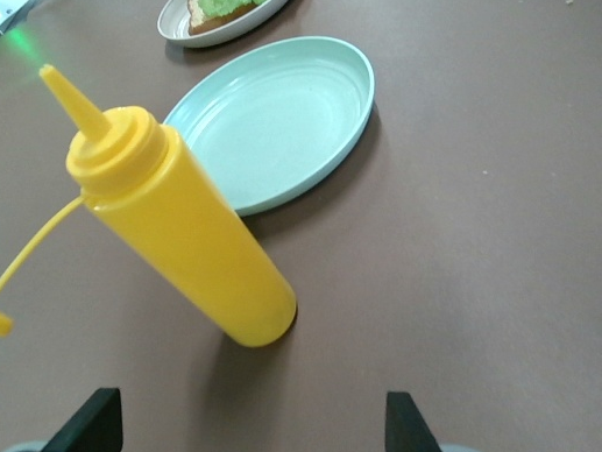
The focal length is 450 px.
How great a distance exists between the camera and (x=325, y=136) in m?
0.345

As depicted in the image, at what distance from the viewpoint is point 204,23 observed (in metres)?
0.514

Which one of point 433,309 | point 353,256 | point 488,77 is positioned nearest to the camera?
point 433,309

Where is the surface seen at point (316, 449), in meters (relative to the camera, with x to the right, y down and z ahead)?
(0.007, 0.109, 0.218)

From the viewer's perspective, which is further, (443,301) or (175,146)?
(443,301)

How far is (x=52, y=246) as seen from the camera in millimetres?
402

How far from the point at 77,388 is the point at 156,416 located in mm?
74

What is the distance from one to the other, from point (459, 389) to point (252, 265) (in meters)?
0.114

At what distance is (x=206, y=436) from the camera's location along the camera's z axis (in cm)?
24.1

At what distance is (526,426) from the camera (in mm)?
193

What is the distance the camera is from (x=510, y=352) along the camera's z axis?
0.701ft

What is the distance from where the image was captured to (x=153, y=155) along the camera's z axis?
0.161 meters

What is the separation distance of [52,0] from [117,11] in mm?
305

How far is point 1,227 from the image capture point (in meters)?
0.456

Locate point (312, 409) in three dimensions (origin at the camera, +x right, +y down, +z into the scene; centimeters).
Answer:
(0.6, 9.5, 23.0)

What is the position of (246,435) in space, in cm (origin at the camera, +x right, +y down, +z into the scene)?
(-2.9, 11.1, 23.4)

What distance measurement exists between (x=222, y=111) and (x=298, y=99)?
0.076 meters

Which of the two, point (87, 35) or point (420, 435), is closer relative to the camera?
point (420, 435)

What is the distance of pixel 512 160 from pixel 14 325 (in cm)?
39.1

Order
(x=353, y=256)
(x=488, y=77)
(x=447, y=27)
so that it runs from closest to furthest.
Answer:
(x=353, y=256) < (x=488, y=77) < (x=447, y=27)

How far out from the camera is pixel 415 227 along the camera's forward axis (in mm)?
275

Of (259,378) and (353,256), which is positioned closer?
(259,378)

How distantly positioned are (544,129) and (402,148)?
0.287ft
